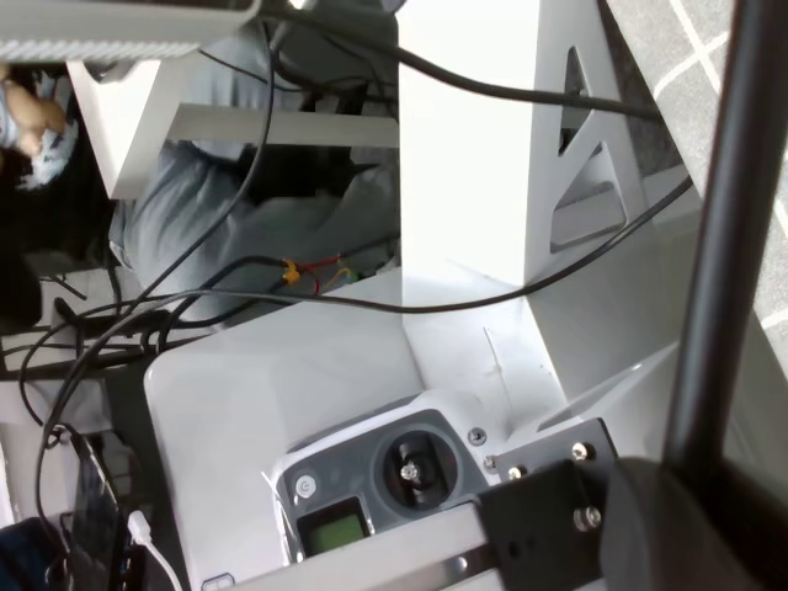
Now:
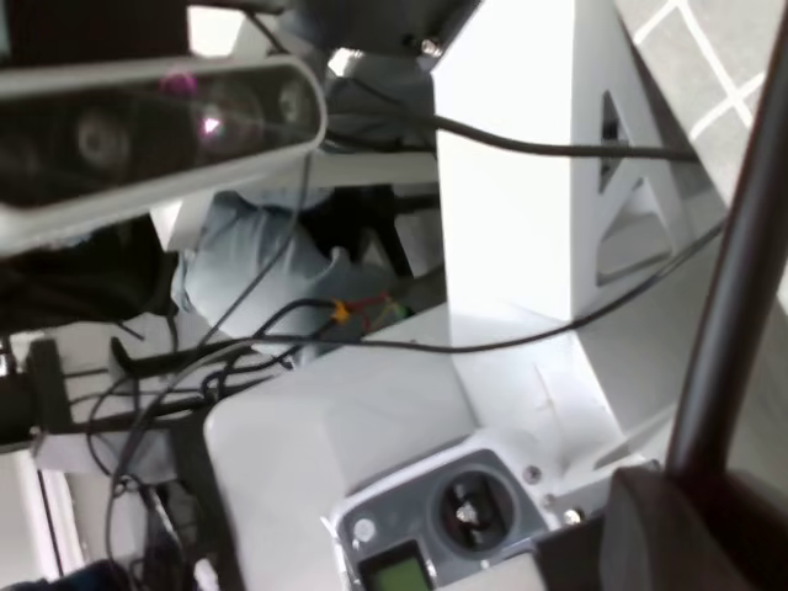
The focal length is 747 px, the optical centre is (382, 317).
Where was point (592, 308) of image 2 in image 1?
[545, 274]
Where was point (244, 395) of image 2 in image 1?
[186, 349]
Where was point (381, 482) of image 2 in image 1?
[324, 439]
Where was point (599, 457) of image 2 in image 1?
[543, 420]
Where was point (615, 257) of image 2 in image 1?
[568, 230]
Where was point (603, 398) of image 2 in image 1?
[551, 364]
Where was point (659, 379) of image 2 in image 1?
[605, 348]
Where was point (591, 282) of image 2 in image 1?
[545, 248]
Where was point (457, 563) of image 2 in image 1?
[397, 521]
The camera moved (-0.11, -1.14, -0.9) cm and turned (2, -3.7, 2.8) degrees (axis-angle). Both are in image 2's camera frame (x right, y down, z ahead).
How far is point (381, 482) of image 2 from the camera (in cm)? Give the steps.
Match in image 1: (324, 439)
Lens distortion: small
Without the rotation = (324, 439) rotated by (-2, 3.7, -2.8) degrees = (379, 467)
Shift in y = 467 - 482 = -15 px
Pixels from centre = 467 - 317 = 150 px
Depth = (focal length * move down - pixels from centre * move ahead) / shift = (747 * (-1.14) - 150 * (-0.9)) / (-15) = (-851.58 - (-135)) / (-15) = -716.58 / (-15) = 47.8 cm
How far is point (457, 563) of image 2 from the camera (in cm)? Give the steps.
Match in image 1: (397, 521)
Lens distortion: small
Without the rotation = (397, 521) rotated by (-2, 3.7, -2.8) degrees = (457, 548)
Shift in y = 548 - 563 = -15 px
Pixels from centre = 548 - 317 = 231 px
Depth = (focal length * move down - pixels from centre * move ahead) / shift = (747 * (-1.14) - 231 * (-0.9)) / (-15) = (-851.58 - (-207.9)) / (-15) = -643.68 / (-15) = 42.9 cm
